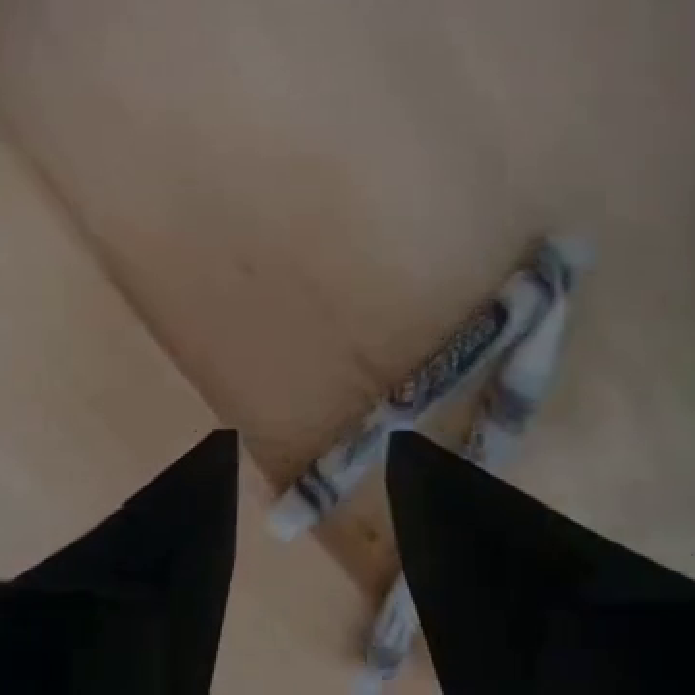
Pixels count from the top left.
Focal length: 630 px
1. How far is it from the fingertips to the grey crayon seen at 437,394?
2.9 cm
